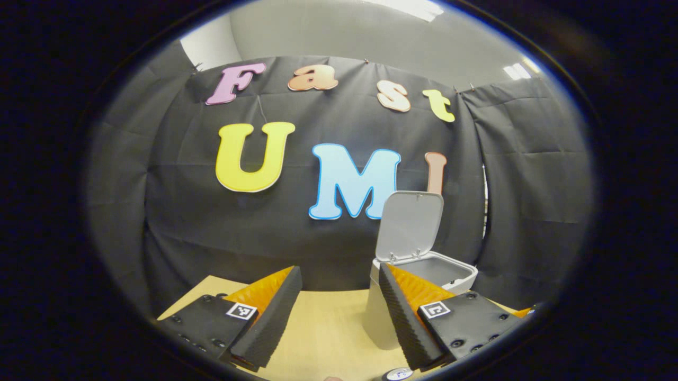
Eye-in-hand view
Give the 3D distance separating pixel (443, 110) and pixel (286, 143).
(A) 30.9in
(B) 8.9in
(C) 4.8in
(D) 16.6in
A
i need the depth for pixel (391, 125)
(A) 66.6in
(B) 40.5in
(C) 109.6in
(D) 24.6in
D
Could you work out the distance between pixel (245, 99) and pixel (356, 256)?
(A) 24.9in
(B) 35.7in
B
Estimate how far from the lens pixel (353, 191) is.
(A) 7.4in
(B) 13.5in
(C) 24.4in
C
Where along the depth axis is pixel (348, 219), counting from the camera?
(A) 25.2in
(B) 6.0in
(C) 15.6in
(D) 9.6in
A
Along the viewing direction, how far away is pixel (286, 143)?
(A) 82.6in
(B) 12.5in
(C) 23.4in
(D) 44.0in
C
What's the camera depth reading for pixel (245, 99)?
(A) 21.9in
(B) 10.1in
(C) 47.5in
A
